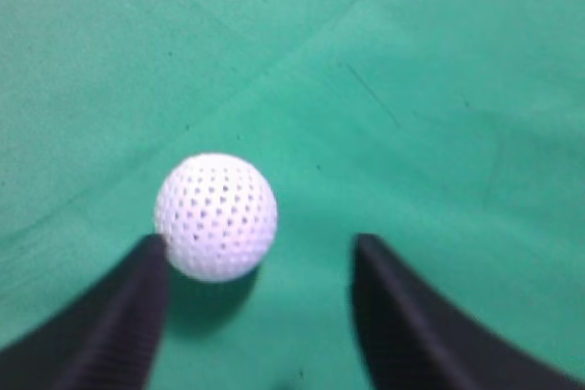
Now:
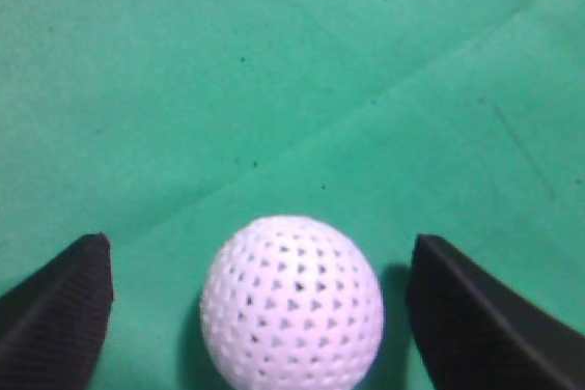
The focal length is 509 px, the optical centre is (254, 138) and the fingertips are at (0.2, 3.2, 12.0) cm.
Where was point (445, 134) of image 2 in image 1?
[318, 90]
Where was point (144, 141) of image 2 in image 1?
[105, 120]
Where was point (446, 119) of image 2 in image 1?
[318, 80]
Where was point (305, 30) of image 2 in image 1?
[212, 28]
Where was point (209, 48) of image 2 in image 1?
[145, 48]
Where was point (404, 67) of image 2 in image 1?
[284, 47]
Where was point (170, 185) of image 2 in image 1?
[128, 149]
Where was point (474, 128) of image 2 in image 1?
[338, 84]
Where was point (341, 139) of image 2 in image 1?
[246, 102]
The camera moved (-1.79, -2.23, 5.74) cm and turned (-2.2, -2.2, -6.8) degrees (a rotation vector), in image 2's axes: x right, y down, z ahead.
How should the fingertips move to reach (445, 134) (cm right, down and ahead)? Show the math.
Same point in image 1: (318, 90)
Lens distortion: small
With the camera's turn undone = (318, 90) rotated by (2.2, 2.2, 6.8) degrees = (345, 79)
Parallax in x = 345 − 445 = -100 px
Pixels from centre = 345 − 254 = 91 px
Depth = (focal length × move right − pixels from centre × move ahead) / parallax = (509 × (-1.79) − 91 × 5.74) / (-100) = (-911.11 − 522.34) / (-100) = -1433.45 / (-100) = 14.3 cm
Right of the camera = (x − centre x) × depth / focal length = (445 − 254) × 14.3 / 509 = 5.4 cm
Down from the camera = (y − centre y) × depth / focal length = (134 − 138) × 14.3 / 509 = -0.1 cm
From the fingertips = (right, down, depth) − fingertips = (5.4, -0.1, 14.3) − (0.2, 3.2, 12.0) = (5.2, -3.3, 2.3) cm
Is that point where the fingertips would close? no
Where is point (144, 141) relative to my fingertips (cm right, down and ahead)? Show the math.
Same point in image 1: (105, 120)
Lens distortion: small
With the camera's turn undone = (105, 120) rotated by (2.2, 2.2, 6.8) degrees = (130, 84)
Parallax in y = 84 − 141 = -57 px
Pixels from centre = 84 − 138 = -54 px
Depth = (focal length × move down − pixels from centre × move ahead) / parallax = (509 × (-2.23) − (-54) × 5.74) / (-57) = (-1135.07 − (-309.96)) / (-57) = -825.11 / (-57) = 14.5 cm
Right of the camera = (x − centre x) × depth / focal length = (144 − 254) × 14.5 / 509 = -3.1 cm
Down from the camera = (y − centre y) × depth / focal length = (141 − 138) × 14.5 / 509 = 0.1 cm
From the fingertips = (right, down, depth) − fingertips = (-3.1, 0.1, 14.5) − (0.2, 3.2, 12.0) = (-3.3, -3.1, 2.5) cm
Is that point where the fingertips would close? no
